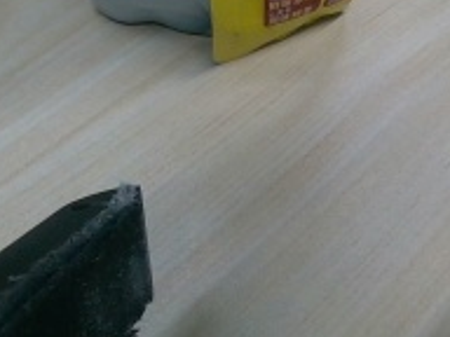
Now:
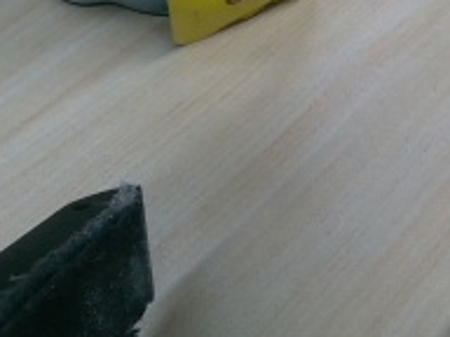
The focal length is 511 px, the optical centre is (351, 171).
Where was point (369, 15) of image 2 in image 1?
[394, 39]
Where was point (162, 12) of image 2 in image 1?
[205, 33]
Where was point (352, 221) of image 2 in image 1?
[378, 232]
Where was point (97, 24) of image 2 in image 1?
[141, 42]
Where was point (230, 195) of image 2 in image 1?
[264, 204]
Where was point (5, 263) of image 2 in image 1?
on the gripper
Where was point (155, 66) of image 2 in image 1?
[195, 82]
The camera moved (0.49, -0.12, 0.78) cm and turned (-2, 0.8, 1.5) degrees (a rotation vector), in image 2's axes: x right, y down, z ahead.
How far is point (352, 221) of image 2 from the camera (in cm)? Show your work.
Same point in image 1: (378, 232)
Lens distortion: small
Without the rotation = (378, 232) rotated by (2, -0.8, -1.5) degrees = (372, 213)
Disparity in x = 372 - 352 = 20 px
Pixels from centre = 372 - 351 = 21 px
Depth = (focal length * move right - pixels from centre * move ahead) / disparity = (511 * 0.49 - 21 * 0.78) / 20 = (250.39 - 16.38) / 20 = 234.01 / 20 = 11.7 cm
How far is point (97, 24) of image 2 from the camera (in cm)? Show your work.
Same point in image 1: (141, 42)
Lens distortion: small
Without the rotation = (141, 42) rotated by (2, -0.8, -1.5) degrees = (127, 28)
Disparity in x = 127 - 97 = 30 px
Pixels from centre = 127 - 351 = -224 px
Depth = (focal length * move right - pixels from centre * move ahead) / disparity = (511 * 0.49 - (-224) * 0.78) / 30 = (250.39 - (-174.72)) / 30 = 425.11 / 30 = 14.2 cm
